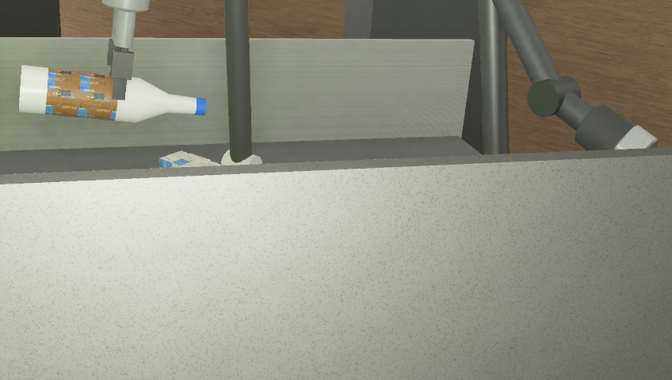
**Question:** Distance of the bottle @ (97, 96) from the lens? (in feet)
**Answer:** The depth of the bottle @ (97, 96) is 4.5ft.

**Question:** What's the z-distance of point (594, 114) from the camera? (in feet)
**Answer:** Relative to the camera, point (594, 114) sits at a depth of 4.0ft.

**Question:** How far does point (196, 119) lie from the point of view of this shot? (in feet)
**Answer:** The camera depth at point (196, 119) is 7.3ft.

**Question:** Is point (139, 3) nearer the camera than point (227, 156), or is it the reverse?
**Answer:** When point (139, 3) and point (227, 156) are compared by distance to the camera, the closer is point (139, 3).

